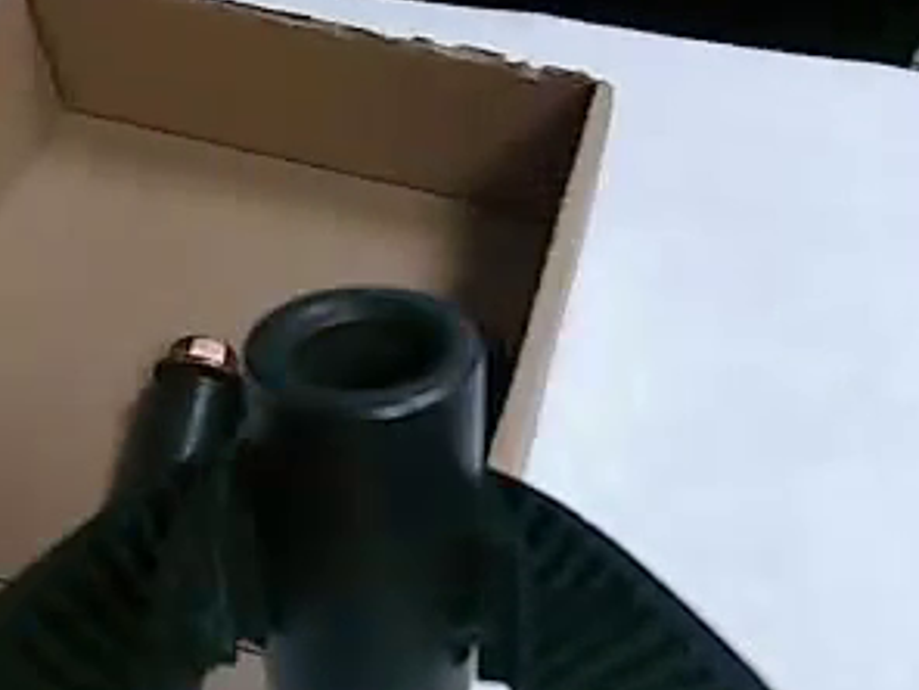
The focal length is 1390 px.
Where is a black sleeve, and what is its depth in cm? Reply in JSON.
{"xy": [364, 461], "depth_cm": 11.8}
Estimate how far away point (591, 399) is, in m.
0.327
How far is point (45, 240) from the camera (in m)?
0.375
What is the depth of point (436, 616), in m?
0.129
